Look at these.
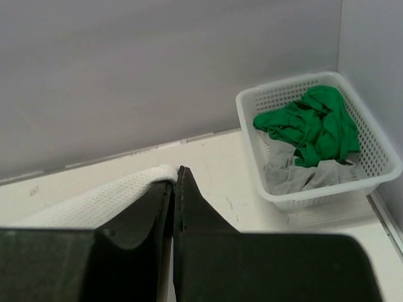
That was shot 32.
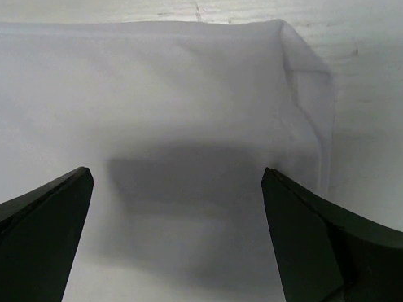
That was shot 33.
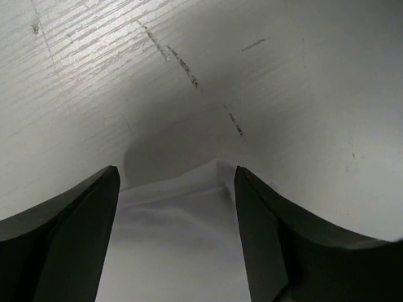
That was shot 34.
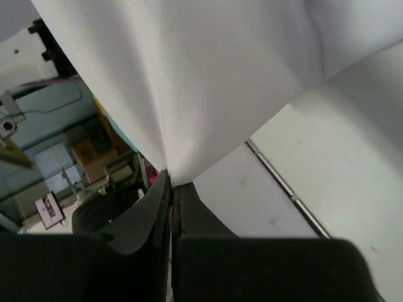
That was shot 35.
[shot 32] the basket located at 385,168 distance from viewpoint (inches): 24.0
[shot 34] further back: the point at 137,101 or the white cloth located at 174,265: white cloth located at 174,265
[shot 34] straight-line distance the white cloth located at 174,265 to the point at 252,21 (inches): 5.3
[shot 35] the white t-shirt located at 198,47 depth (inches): 5.4
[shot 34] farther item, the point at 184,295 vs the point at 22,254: point at 184,295
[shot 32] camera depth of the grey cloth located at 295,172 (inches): 27.4
